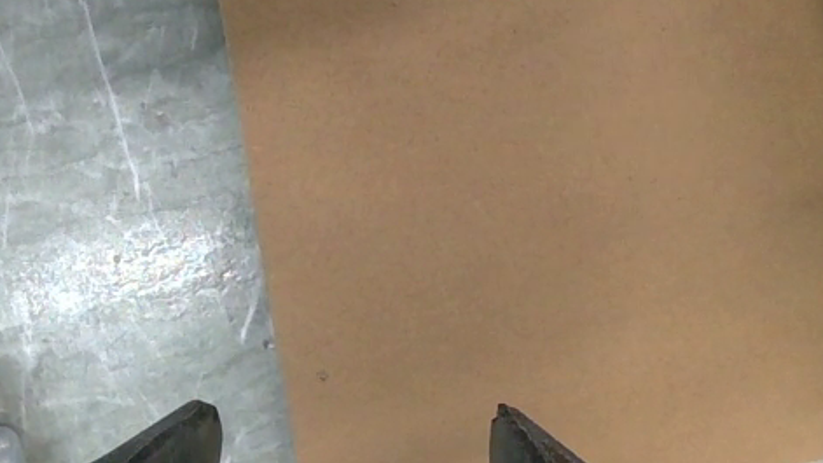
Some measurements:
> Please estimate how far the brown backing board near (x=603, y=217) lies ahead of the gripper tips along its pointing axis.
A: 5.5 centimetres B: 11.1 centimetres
B
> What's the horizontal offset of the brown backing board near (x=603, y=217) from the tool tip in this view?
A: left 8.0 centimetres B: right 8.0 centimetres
B
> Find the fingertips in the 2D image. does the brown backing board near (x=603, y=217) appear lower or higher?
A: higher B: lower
A
